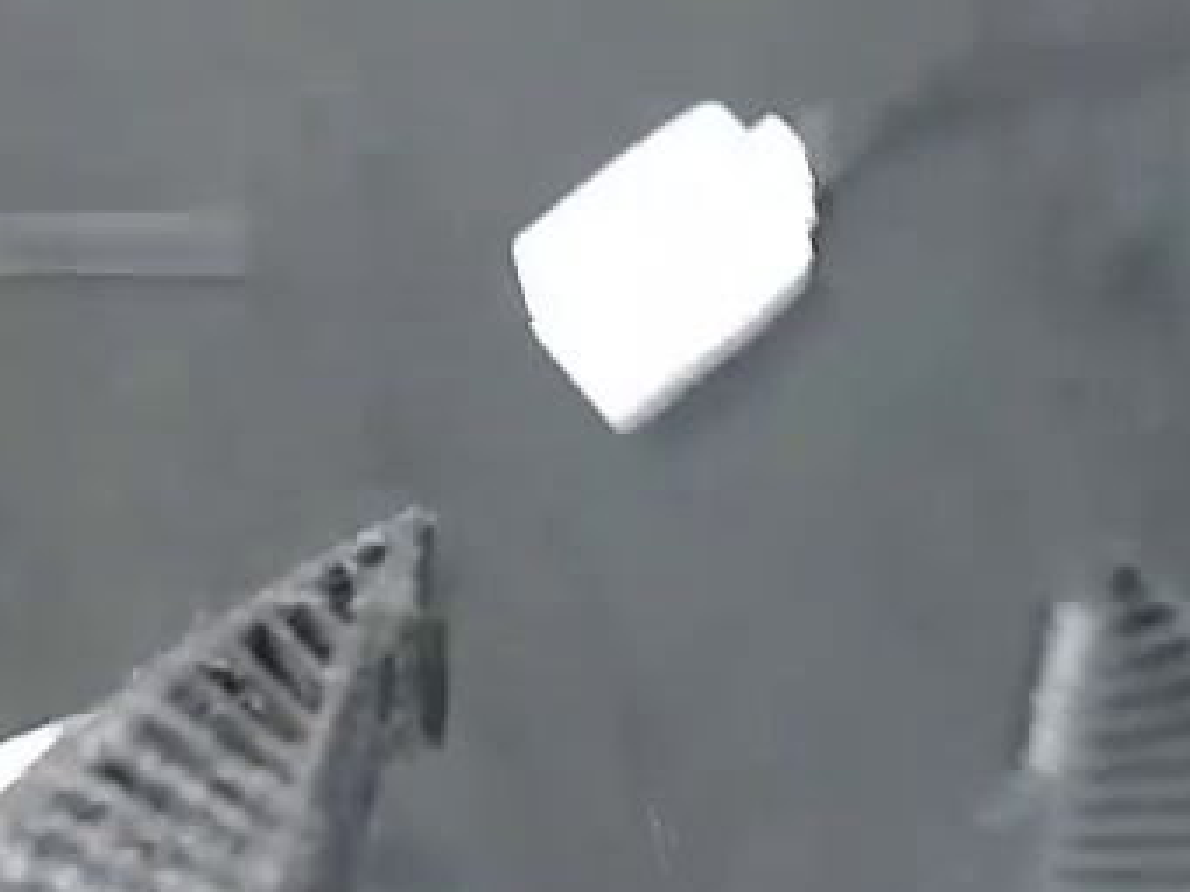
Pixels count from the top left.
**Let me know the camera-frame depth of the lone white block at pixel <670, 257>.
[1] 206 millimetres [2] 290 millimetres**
[2] 290 millimetres

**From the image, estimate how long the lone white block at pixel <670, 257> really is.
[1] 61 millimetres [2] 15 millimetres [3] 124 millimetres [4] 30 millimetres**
[1] 61 millimetres

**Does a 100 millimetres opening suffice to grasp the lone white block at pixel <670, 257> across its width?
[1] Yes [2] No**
[1] Yes

